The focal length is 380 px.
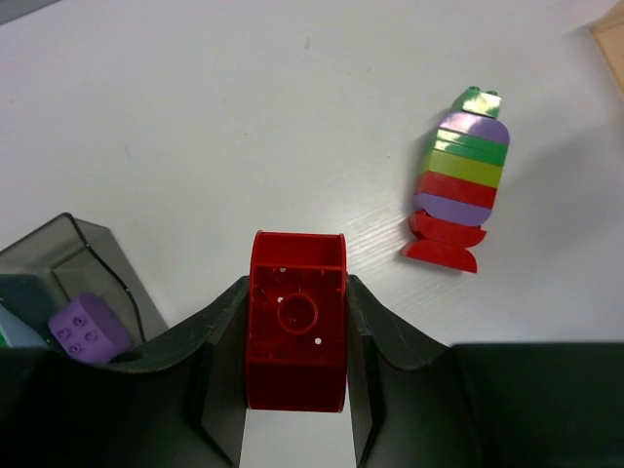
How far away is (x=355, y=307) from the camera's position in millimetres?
104

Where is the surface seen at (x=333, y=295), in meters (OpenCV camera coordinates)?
(0.006, 0.021, 0.129)

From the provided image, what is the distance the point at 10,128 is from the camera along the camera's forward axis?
0.371m

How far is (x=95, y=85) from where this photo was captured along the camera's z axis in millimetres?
376

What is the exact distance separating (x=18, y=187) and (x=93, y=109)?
10.4cm

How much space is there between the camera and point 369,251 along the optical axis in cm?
36.2

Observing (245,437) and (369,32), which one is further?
(369,32)

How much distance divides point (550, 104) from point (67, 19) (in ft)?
1.621

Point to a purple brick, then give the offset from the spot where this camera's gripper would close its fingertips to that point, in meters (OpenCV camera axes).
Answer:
[88,330], offset (-0.181, 0.060, 0.163)

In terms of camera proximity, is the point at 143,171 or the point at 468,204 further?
the point at 143,171

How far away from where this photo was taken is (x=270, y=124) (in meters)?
0.374

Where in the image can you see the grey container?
(83, 258)

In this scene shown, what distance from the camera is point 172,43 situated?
0.381 m

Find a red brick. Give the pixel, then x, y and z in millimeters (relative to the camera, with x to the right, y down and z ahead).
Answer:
[297,361], at (-6, 40, 120)

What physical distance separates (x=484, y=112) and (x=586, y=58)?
159mm

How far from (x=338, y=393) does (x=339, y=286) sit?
34mm

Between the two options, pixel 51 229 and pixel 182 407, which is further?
pixel 51 229

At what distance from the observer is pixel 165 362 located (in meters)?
0.065

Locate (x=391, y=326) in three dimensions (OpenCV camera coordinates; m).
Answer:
(0.018, 0.022, 0.090)

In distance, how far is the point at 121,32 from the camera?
382 mm
